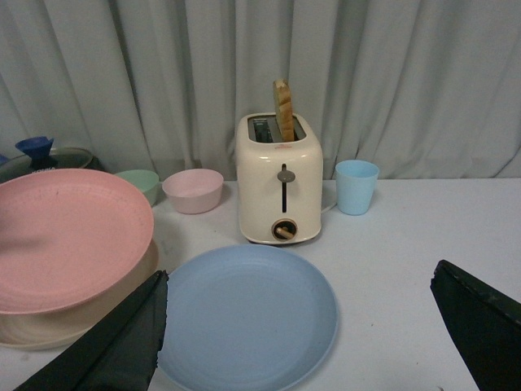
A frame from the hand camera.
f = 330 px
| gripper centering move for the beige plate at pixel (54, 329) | 26 centimetres left, 26 centimetres down |
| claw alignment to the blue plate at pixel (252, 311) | 2 centimetres left, 25 centimetres down |
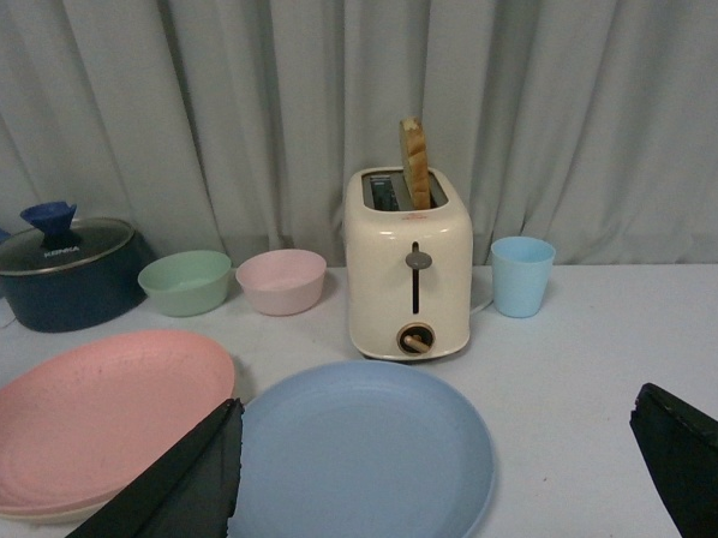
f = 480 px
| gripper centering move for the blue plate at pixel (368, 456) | 2 centimetres left, 26 centimetres down |
